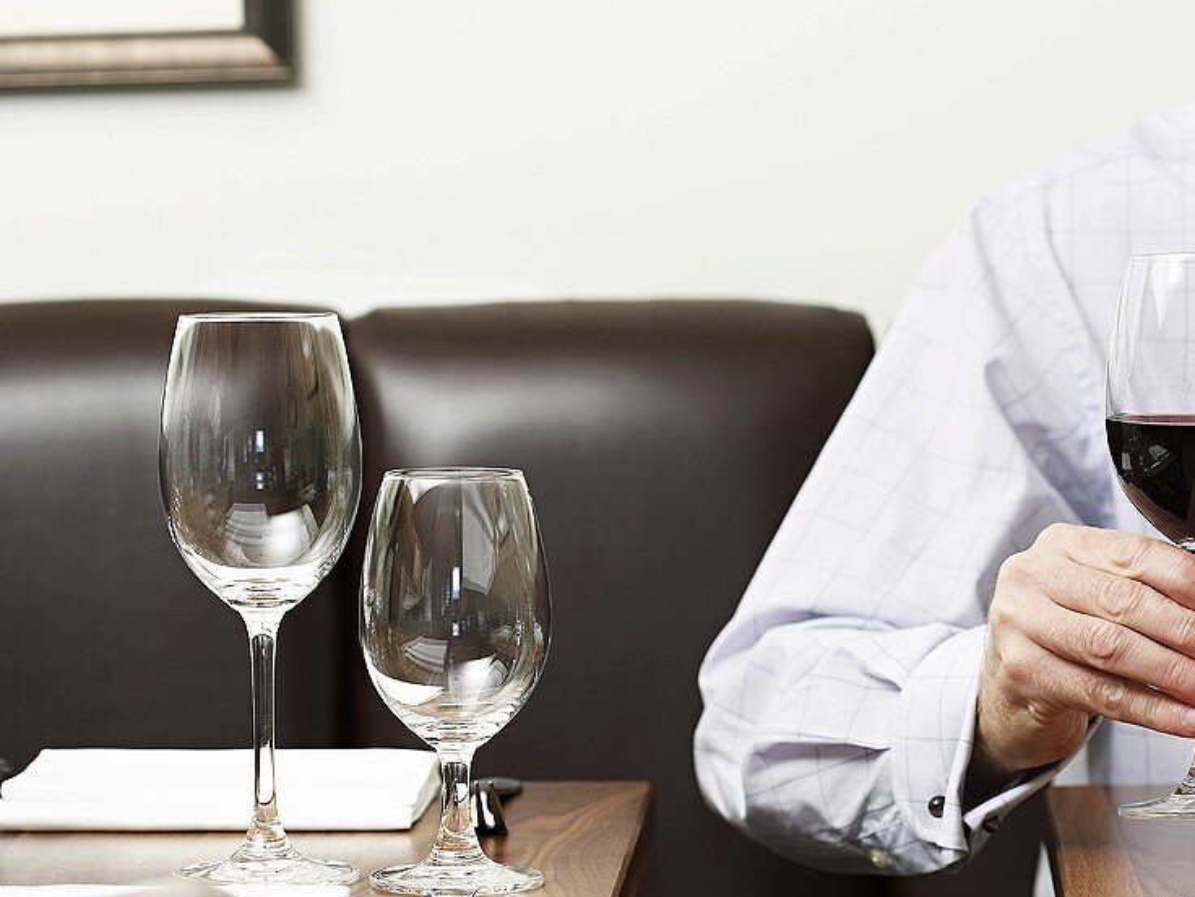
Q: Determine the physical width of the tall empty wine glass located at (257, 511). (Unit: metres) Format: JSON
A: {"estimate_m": 0.07}
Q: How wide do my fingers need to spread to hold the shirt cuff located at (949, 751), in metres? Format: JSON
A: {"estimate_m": 0.07}
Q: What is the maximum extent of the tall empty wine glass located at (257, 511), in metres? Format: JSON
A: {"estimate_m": 0.22}
